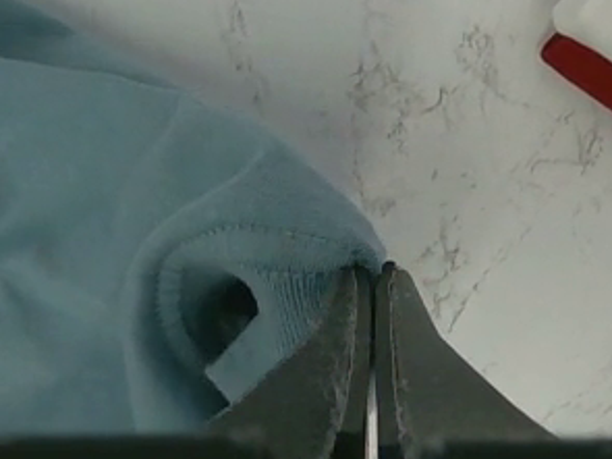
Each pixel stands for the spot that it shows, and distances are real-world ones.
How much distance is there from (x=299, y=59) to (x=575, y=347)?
17.9cm

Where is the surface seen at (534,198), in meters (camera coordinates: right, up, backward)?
(0.101, 0.014, -0.350)

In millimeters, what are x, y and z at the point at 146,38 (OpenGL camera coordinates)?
(-62, 76, -323)

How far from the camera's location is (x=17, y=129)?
274 millimetres

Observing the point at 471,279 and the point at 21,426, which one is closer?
the point at 21,426

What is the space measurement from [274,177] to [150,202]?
0.287ft

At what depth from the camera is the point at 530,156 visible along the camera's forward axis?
13.66 inches

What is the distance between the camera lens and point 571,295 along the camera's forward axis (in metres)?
0.36

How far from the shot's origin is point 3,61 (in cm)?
27.9

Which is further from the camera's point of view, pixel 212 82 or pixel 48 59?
pixel 212 82

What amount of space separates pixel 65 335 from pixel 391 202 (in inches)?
5.44

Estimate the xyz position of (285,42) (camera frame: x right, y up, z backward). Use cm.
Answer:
(-0.8, 7.6, -32.9)

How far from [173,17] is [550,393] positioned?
0.23 meters

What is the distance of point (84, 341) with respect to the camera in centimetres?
28.9

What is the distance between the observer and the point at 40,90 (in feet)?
0.89

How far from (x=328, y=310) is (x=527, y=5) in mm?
257

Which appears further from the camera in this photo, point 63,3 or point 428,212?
point 428,212

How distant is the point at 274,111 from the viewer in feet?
1.09

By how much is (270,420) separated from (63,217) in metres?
0.21

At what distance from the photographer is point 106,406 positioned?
295 mm

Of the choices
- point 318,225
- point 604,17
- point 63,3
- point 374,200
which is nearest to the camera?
point 318,225

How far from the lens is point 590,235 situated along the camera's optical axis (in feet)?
1.17

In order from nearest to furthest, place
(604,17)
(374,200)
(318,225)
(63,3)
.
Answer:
(318,225) → (604,17) → (63,3) → (374,200)
